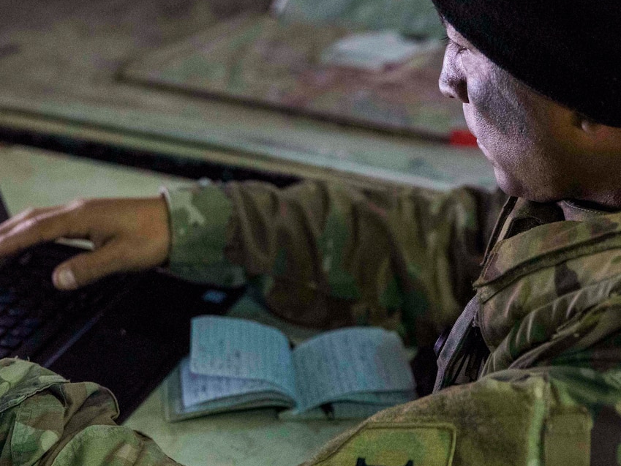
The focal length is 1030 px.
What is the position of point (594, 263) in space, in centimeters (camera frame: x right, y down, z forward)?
(20, 2, 71)

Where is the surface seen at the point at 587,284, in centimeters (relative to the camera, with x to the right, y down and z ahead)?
(19, 4, 70)

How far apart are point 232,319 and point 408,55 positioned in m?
0.86

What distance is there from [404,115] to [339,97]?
0.41ft

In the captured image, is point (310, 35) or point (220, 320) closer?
point (220, 320)

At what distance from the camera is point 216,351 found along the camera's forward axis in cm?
102

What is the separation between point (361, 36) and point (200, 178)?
568 millimetres

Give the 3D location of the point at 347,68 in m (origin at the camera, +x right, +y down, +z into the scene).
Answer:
(0.06, -0.28, 1.78)

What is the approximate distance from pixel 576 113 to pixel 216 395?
1.46 ft

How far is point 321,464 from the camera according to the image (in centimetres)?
70

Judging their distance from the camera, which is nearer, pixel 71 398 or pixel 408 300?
pixel 71 398

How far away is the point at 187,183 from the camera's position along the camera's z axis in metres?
1.37

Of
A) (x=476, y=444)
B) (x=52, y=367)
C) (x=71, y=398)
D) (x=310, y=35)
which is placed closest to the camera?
(x=476, y=444)

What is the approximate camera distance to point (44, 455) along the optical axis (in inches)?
31.7

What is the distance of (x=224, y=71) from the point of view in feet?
5.80

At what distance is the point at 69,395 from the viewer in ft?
2.79

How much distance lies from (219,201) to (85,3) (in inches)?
44.4

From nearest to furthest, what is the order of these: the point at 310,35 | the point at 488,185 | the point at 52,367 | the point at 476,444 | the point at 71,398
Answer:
the point at 476,444, the point at 71,398, the point at 52,367, the point at 488,185, the point at 310,35

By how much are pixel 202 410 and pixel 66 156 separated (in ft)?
2.19

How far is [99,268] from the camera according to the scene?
3.55ft

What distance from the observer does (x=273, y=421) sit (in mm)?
982

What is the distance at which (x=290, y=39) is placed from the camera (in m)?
1.89

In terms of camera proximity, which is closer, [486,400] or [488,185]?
[486,400]
